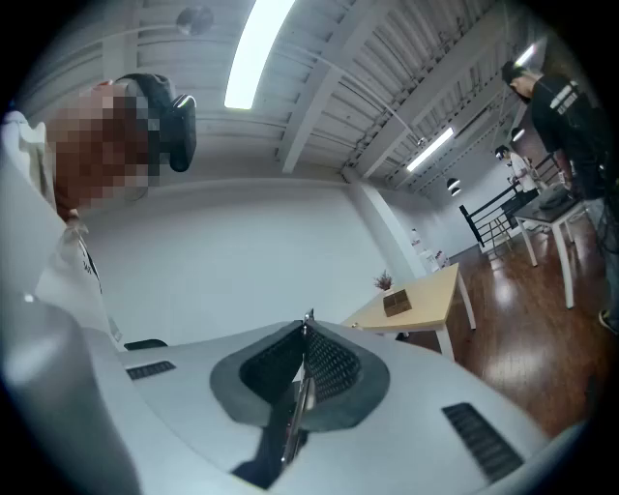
(1) Of the two, the spot at pixel x=269, y=201 and the spot at pixel x=409, y=215, which one is farther back?
Solution: The spot at pixel x=409, y=215
(2) At what distance from the camera does the spot at pixel x=392, y=223 appear?
Solution: Around 2.08 metres
(3) Report the depth value at the spot at pixel x=398, y=148.
Solution: Around 2.27 metres
(4) Give the depth of the spot at pixel x=235, y=224 relative to the camera.
Solution: Around 1.21 metres
